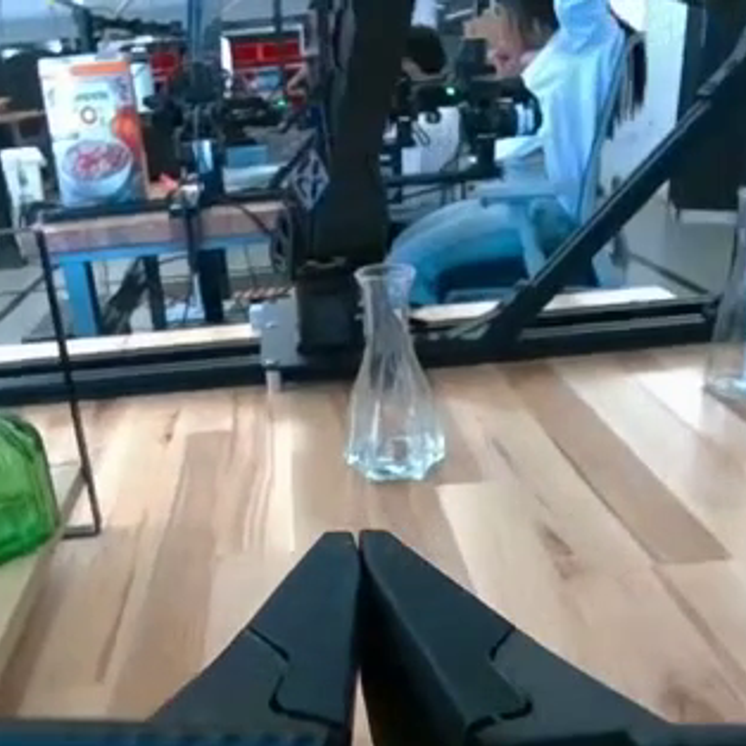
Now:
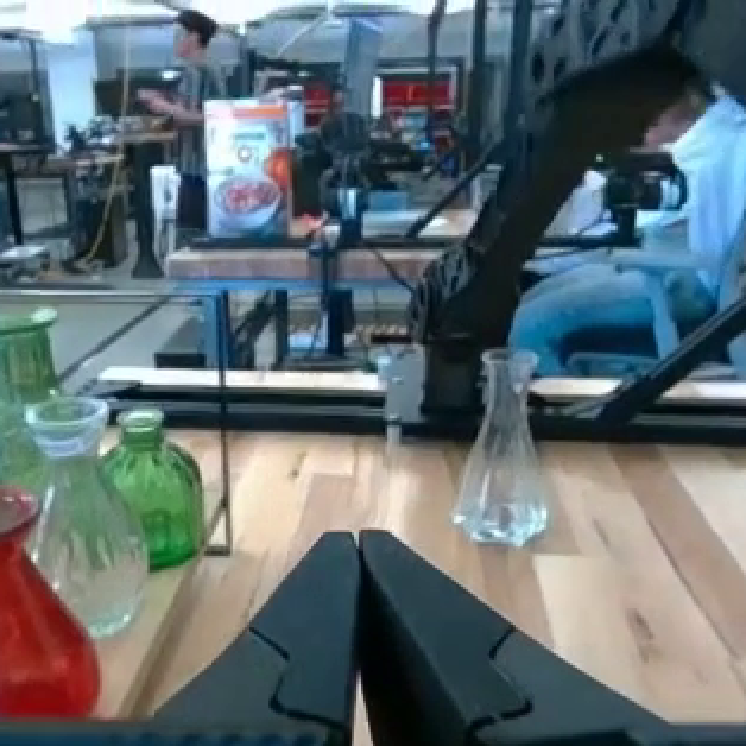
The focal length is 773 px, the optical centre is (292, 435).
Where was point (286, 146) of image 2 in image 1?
[132, 104]
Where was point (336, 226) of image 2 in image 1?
[195, 185]
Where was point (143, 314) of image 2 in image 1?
[11, 305]
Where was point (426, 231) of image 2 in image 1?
[290, 181]
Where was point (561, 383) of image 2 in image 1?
[443, 309]
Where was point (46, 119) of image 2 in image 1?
out of view
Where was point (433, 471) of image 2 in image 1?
[320, 414]
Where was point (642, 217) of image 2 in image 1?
[501, 147]
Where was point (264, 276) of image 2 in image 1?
[126, 243]
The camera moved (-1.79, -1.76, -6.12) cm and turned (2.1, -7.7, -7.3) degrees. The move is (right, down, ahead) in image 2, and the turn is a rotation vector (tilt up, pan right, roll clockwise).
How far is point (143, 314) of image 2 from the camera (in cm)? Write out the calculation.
Same point in image 1: (11, 305)
Lens distortion: small
Without the rotation = (11, 305) rotated by (-2.1, 7.7, 7.3) degrees = (141, 311)
Disparity in y = 311 − 314 = -3 px, too small to triangulate
Depth by eye ≈ 446.9 cm
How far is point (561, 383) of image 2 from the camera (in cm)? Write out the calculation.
Same point in image 1: (443, 309)
Lens distortion: small
Without the rotation = (443, 309) rotated by (-2.1, 7.7, 7.3) degrees = (567, 361)
Disparity in y = 361 − 383 = -22 px
Pixels from centre = 361 − 435 = -74 px
Depth = (focal length × move down − pixels from centre × move ahead) ÷ disparity = (773 × (-1.76) − (-74) × (-6.12)) ÷ (-22) = (-1360.48 − 452.88) ÷ (-22) = -1813.36 ÷ (-22) = 82.4 cm
